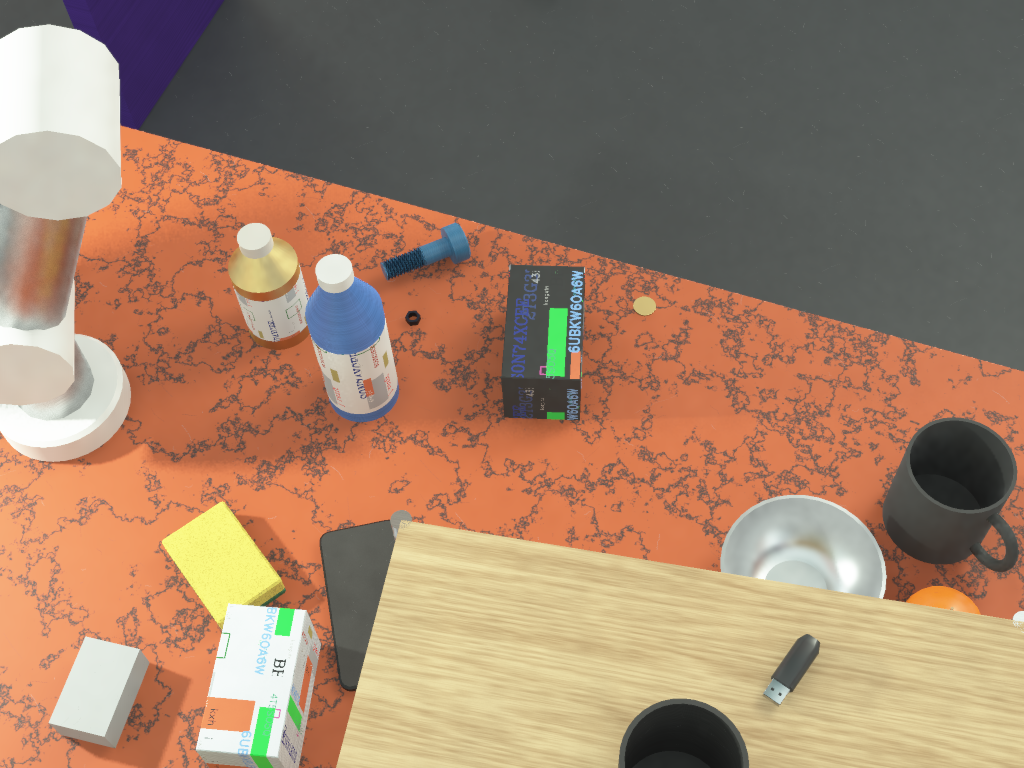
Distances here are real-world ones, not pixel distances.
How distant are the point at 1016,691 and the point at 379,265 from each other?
2.445 feet

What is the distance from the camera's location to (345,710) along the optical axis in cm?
112.3

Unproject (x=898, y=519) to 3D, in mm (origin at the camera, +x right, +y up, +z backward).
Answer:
(325, -114, -1156)

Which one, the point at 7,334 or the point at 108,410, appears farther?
the point at 108,410

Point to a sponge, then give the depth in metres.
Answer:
[223, 563], 1.168 metres

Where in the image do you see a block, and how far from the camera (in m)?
(99, 692), 1.106 m

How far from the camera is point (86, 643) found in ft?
3.70

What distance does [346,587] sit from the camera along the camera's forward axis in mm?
1171

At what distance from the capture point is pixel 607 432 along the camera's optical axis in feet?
4.10

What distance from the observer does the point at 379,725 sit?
839mm

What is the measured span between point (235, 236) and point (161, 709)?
0.49 meters

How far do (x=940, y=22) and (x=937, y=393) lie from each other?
133.0cm

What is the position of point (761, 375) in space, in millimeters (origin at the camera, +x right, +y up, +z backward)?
(231, 8, -1276)

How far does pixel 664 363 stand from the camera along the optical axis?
4.220ft

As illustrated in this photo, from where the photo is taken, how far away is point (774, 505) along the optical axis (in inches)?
45.65

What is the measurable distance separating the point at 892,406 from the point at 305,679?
57.6cm

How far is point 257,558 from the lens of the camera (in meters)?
1.17

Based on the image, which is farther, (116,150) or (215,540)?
(215,540)

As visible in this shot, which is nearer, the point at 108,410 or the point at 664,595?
the point at 664,595
